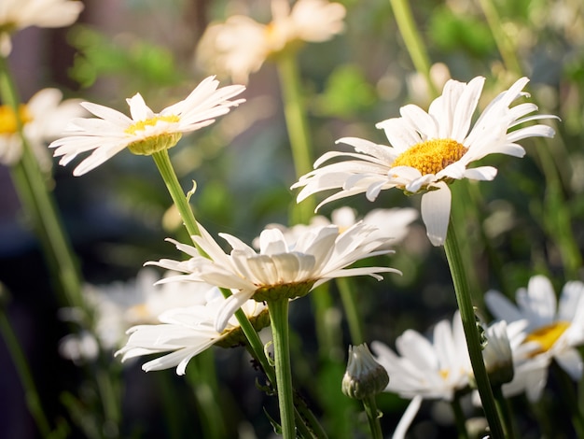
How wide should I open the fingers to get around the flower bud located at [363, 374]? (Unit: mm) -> 12 mm.
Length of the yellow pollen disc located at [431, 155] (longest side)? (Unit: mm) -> 20 mm.
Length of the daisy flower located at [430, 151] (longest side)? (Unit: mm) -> 70 mm.
